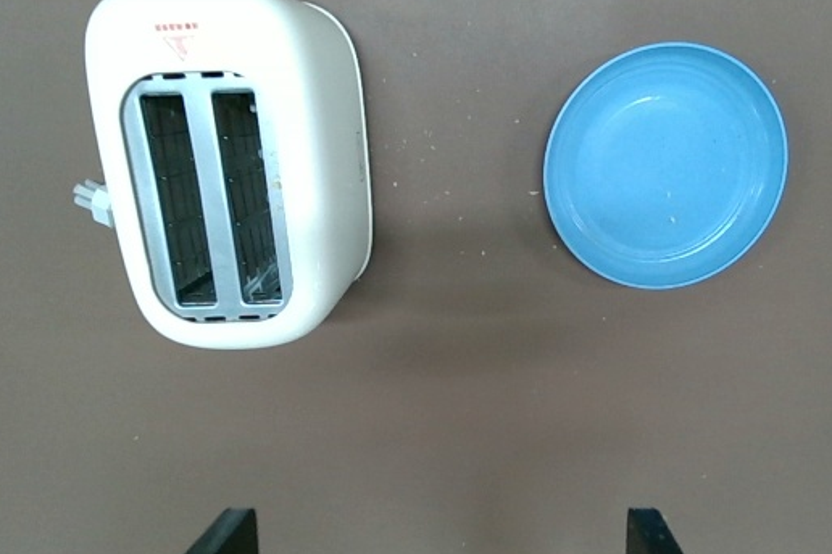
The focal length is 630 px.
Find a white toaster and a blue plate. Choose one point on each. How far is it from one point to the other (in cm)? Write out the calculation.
White toaster: at (229, 165), depth ≈ 37.9 cm
Blue plate: at (666, 165), depth ≈ 52.3 cm
Offset in the image plane ≈ 30.9 cm
Depth offset = 52.3 − 37.9 = 14.4 cm
Total distance = √(offset in the image plane² + depth offset²) = √(30.9² + 14.4²) = 34.1 cm
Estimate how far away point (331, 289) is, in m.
0.410
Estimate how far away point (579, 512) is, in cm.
63.3
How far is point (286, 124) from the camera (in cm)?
35.7
